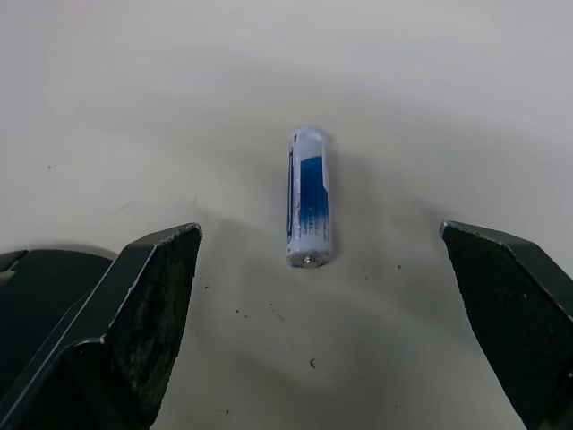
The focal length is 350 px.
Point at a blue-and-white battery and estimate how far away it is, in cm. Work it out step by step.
Location: (309, 242)
Opposite edges: (288, 197), (329, 197)
Span in pixels = 329 − 288 = 41 px
True span ≈ 1.3 cm
Depth = focal length × true span ÷ span in pixels = 350 × 1.3 ÷ 41 = 11.1 cm
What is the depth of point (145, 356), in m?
0.063
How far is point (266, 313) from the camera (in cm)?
10.2
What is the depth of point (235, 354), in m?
0.095
